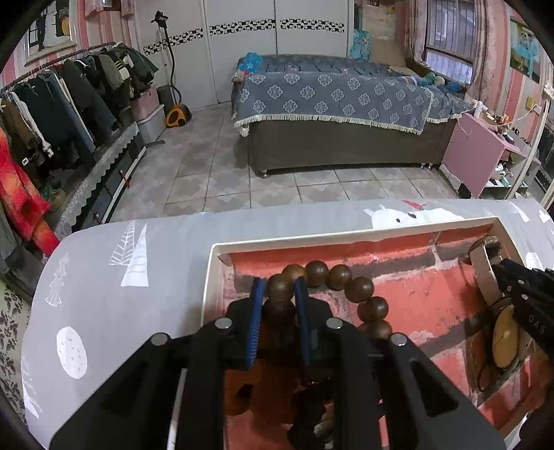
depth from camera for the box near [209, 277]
14.1 centimetres

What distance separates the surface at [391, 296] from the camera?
15.4 centimetres

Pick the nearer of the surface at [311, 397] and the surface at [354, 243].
the surface at [311, 397]

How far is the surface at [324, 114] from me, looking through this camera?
112.4 centimetres

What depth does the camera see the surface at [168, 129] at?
232.8 centimetres

